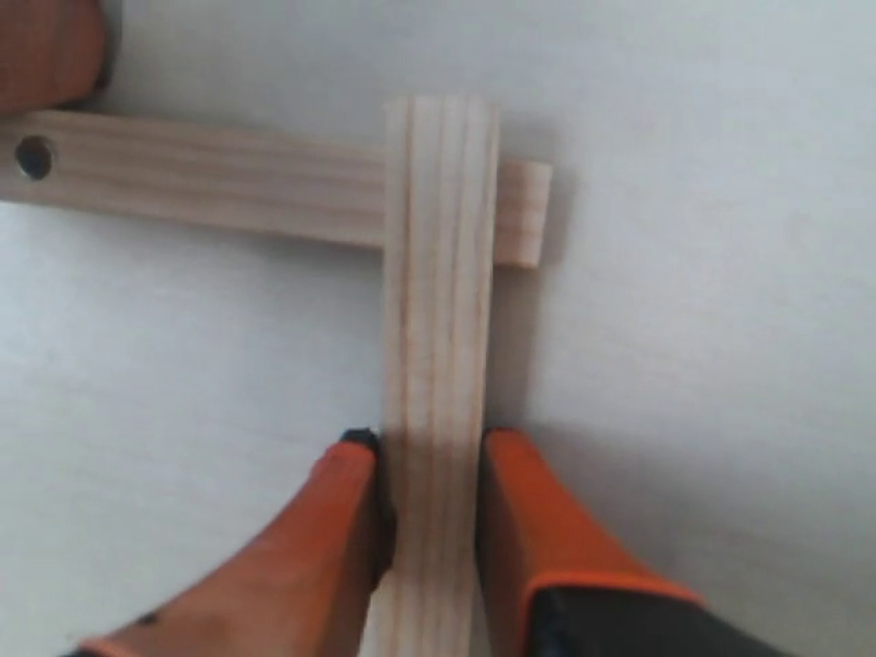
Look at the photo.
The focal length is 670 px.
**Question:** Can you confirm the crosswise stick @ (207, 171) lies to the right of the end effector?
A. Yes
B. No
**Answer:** B. No

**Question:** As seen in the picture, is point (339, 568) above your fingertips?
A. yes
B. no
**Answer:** B. no

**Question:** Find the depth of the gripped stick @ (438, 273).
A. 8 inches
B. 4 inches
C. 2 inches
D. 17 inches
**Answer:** B. 4 inches

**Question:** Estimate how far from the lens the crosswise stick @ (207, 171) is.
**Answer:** 4 inches

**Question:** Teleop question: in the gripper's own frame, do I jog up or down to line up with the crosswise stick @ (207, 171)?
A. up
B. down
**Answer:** A. up

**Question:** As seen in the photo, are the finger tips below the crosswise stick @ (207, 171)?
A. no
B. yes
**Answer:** B. yes

